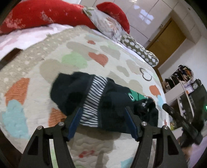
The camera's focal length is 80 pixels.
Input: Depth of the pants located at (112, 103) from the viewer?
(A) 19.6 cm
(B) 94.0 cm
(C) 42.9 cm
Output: (A)
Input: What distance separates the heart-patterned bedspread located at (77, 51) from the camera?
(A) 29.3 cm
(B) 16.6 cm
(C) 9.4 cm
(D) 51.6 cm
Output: (A)
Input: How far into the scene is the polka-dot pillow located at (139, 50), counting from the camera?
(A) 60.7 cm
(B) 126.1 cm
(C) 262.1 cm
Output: (A)
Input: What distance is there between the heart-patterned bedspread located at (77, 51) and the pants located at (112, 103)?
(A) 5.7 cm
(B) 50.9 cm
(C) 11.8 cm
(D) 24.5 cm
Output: (D)
